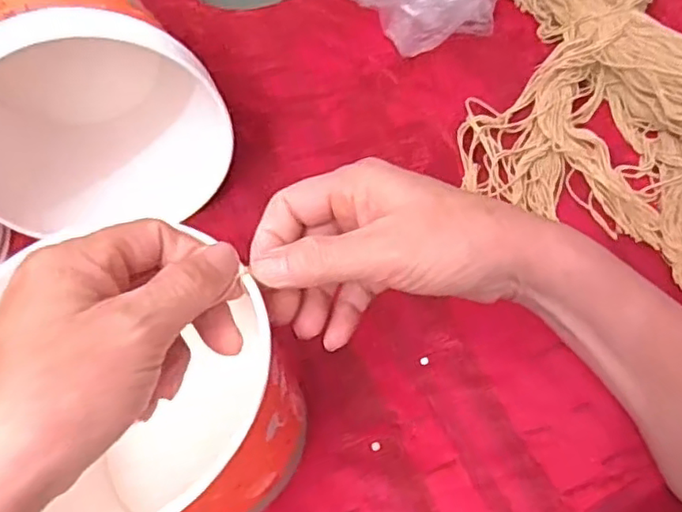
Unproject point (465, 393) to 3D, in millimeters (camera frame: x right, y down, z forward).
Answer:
(86, 94, 406)

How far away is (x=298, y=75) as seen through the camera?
0.582 meters

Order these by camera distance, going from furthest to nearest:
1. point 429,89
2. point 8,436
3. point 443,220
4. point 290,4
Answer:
point 290,4
point 429,89
point 443,220
point 8,436

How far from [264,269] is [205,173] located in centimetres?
20.2

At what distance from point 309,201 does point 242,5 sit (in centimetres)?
36.1

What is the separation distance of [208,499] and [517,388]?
207 mm

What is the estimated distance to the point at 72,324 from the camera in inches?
10.35

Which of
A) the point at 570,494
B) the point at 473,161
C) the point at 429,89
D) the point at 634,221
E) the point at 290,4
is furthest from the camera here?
the point at 290,4

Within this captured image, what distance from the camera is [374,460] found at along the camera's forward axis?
1.300 ft

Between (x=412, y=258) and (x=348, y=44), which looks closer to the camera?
(x=412, y=258)

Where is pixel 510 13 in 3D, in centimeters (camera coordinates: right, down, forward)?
(16.0, -22.5, 57.1)

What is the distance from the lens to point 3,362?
252 mm

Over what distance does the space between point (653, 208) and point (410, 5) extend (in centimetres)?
26.5

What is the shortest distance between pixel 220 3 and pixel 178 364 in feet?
1.360

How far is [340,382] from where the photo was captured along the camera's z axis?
16.76 inches

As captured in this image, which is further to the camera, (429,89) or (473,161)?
(429,89)

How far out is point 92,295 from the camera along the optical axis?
0.278m

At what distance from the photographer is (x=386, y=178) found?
1.040ft

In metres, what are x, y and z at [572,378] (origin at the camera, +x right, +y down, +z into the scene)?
(0.156, 0.083, 0.388)

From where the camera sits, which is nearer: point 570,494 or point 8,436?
point 8,436

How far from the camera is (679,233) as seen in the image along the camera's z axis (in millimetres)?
413

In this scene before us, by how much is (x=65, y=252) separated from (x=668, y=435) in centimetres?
31.6

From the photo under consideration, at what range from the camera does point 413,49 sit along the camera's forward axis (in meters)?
0.550
